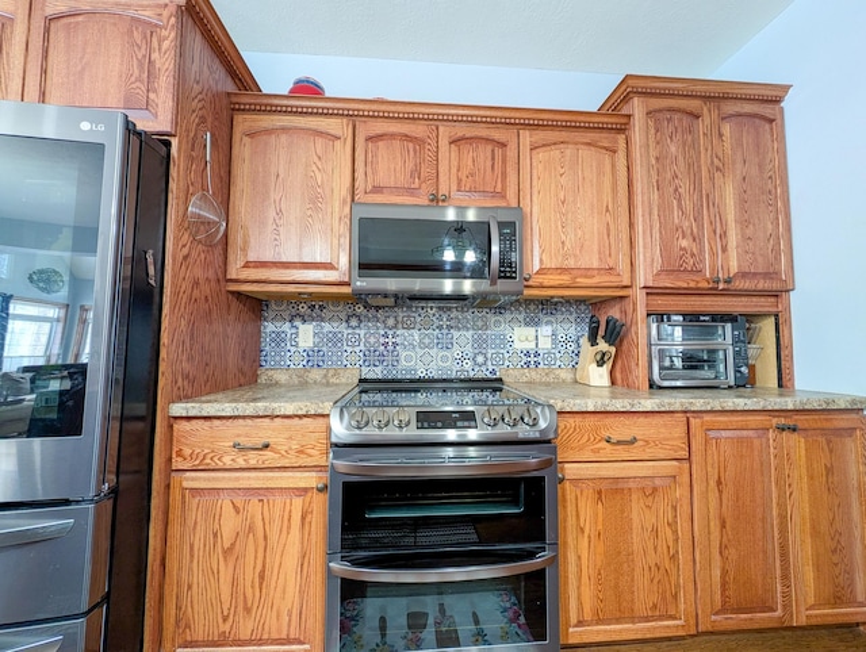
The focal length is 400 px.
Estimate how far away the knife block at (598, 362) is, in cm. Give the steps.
Endpoints: (600, 336), (600, 387)
Real size: about 23.9 cm
Size in pixels = 387 - 336 = 51 px
Depth = focal length * real size / size in pixels = 400 * 23.9 / 51 = 187.5 cm
